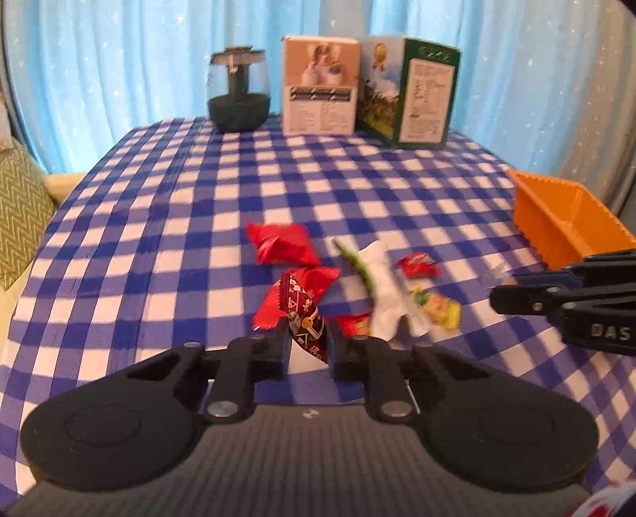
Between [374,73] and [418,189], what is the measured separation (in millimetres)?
261

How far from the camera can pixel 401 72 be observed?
1.315ft

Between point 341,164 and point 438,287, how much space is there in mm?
246

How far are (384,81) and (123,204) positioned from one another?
0.459 m

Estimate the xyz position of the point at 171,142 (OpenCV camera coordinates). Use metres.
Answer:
(-0.261, -0.207, 0.492)

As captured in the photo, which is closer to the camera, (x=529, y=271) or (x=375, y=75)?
(x=529, y=271)

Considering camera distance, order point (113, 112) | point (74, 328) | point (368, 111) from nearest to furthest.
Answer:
1. point (74, 328)
2. point (368, 111)
3. point (113, 112)

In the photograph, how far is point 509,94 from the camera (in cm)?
67.1

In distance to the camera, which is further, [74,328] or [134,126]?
[134,126]

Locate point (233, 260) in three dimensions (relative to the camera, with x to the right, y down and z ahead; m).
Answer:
(-0.071, 0.008, 0.269)

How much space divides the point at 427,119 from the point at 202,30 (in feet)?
2.126

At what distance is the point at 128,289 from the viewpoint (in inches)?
9.17

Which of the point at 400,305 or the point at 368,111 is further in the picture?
the point at 368,111

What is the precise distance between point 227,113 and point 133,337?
1.457 feet

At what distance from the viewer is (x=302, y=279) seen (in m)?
0.220

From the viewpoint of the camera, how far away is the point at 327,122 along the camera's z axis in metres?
0.519

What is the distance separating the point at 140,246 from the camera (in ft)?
0.903

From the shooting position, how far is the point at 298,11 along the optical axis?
2.075 feet

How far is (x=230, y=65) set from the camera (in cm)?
46.0

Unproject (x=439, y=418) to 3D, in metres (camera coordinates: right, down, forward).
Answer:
(0.028, 0.036, 0.053)

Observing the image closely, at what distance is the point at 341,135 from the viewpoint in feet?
1.739

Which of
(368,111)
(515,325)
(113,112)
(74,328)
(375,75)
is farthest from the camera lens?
(113,112)

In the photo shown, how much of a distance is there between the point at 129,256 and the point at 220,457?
0.277 meters
